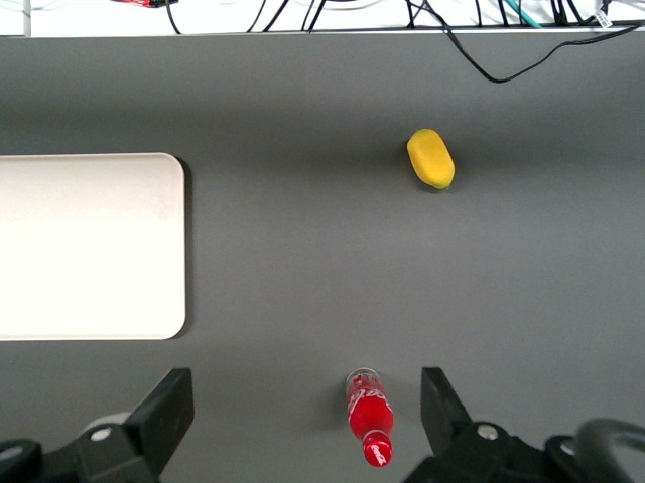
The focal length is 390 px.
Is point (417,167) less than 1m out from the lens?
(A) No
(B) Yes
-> B
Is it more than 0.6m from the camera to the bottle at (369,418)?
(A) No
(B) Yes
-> A
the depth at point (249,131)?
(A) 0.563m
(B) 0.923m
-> A
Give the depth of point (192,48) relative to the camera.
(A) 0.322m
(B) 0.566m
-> B
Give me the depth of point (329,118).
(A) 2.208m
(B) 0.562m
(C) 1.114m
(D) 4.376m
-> B
